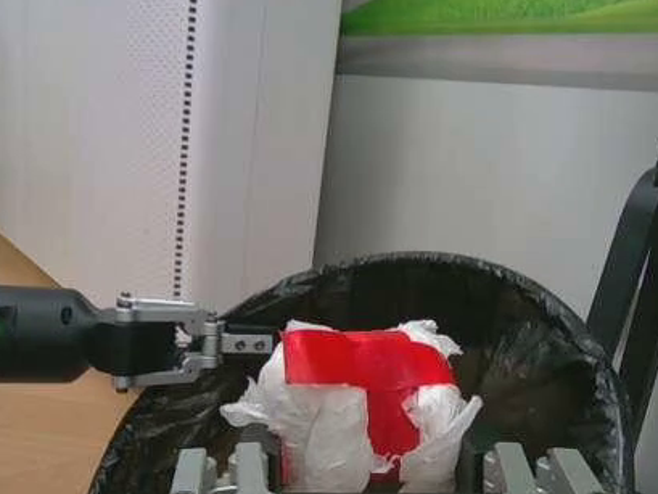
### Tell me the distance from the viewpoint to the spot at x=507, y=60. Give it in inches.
approximately 46.6 inches

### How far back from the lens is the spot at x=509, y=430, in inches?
approximately 11.1 inches

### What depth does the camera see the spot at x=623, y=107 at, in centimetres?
approximately 101.9 centimetres

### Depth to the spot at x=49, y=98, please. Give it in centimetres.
approximately 163.2 centimetres

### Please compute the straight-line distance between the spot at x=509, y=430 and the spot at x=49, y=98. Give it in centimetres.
approximately 163.1 centimetres

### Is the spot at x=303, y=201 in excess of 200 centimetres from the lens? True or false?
false

